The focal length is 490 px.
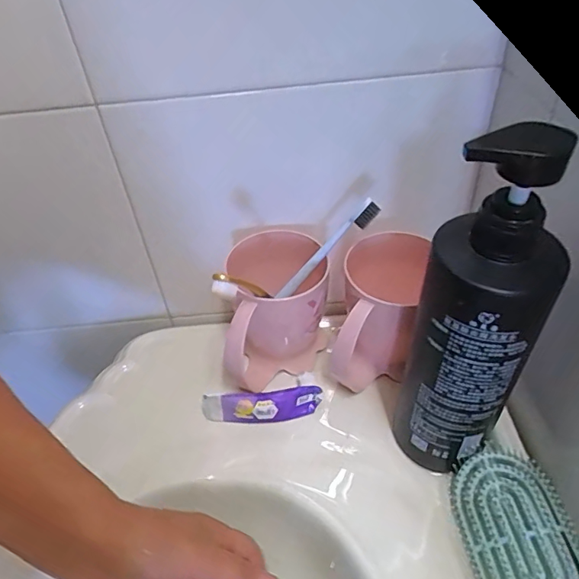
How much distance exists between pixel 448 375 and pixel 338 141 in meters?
0.336

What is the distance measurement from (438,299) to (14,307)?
16.81 inches

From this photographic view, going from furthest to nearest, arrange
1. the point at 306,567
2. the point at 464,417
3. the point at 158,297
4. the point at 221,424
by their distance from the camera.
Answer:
the point at 158,297 > the point at 221,424 > the point at 306,567 > the point at 464,417

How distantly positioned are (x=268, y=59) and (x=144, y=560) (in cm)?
30.6

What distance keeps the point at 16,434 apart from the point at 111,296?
0.232m

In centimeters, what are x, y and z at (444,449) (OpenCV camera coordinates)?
(11.8, 12.2, 37.9)

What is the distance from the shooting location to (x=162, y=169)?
0.506 metres

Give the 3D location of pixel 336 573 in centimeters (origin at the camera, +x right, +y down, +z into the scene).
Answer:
(3.7, 22.3, 39.2)

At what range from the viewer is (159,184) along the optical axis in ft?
1.706

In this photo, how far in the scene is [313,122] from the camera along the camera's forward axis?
0.512m

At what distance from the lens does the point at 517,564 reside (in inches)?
13.40

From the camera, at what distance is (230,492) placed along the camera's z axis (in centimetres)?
42.3

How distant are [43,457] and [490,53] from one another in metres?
0.385

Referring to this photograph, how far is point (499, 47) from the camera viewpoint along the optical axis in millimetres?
320

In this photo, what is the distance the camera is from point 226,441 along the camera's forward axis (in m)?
0.444

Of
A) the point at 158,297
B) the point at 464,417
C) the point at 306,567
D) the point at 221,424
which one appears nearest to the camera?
the point at 464,417

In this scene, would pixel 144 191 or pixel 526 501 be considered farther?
pixel 144 191

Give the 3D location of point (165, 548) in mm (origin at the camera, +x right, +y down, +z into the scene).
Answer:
(-75, 157, 301)

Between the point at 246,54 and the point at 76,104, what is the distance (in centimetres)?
17.6

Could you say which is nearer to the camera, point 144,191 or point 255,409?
point 255,409

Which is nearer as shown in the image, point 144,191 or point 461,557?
point 461,557

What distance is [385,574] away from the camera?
365mm

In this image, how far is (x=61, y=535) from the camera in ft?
0.952
